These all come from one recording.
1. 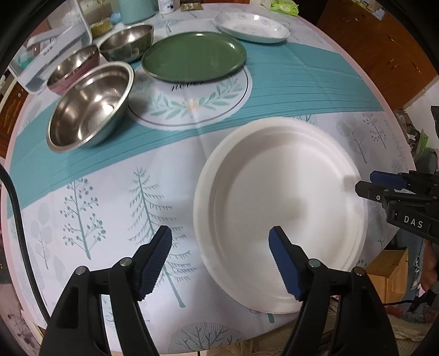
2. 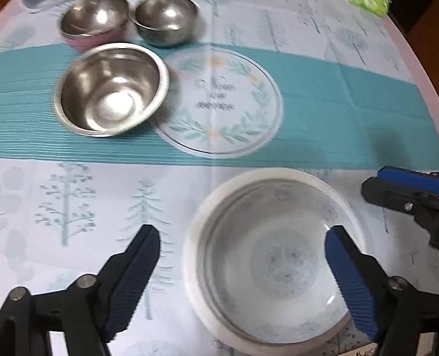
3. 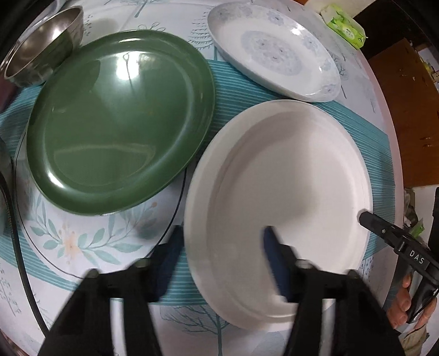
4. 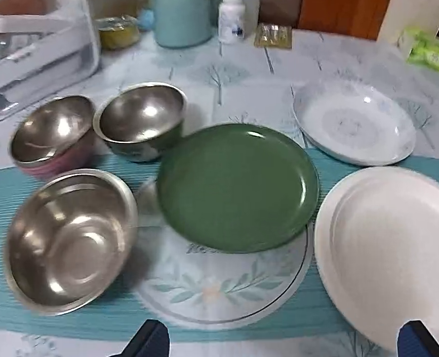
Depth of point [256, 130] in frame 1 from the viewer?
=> 7.1 inches.
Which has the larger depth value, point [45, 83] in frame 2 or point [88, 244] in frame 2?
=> Point [45, 83] in frame 2.
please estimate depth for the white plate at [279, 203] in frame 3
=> 5.6 inches.
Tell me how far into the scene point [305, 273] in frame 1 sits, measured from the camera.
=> 2.5 inches.
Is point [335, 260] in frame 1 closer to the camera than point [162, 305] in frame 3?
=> No.
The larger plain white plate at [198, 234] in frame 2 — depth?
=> 10.7 inches.
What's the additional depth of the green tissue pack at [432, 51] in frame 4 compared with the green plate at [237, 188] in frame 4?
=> 8.2 inches.
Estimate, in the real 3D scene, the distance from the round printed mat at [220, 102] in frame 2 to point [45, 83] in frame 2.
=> 11.2 inches.
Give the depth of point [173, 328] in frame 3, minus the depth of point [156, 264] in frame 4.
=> -7.2 inches.
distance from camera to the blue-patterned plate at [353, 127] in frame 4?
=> 15.9 inches.
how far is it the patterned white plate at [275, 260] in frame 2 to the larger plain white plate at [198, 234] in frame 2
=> 3.5 inches.
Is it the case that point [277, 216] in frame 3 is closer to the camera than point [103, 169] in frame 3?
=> No.
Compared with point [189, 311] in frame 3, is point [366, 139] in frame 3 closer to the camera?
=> No.
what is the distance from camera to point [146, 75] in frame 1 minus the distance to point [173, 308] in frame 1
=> 3.3 inches.
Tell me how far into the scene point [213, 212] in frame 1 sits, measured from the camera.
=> 6.0 inches.
